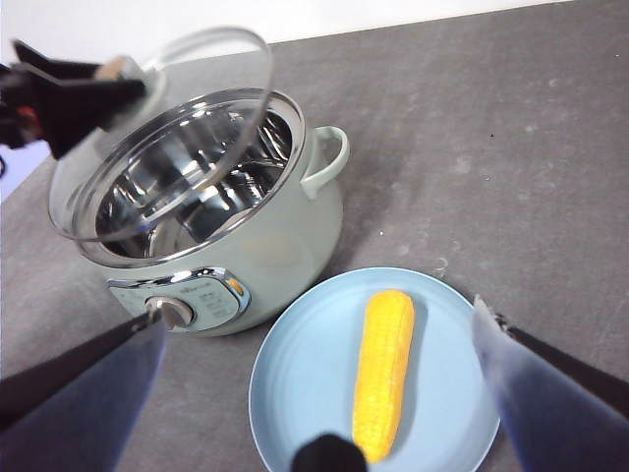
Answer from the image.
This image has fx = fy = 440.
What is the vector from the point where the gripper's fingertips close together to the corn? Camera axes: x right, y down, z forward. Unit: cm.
5.5, 3.7, 22.5

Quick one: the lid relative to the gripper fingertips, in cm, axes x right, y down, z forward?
-18.7, -10.6, 35.5

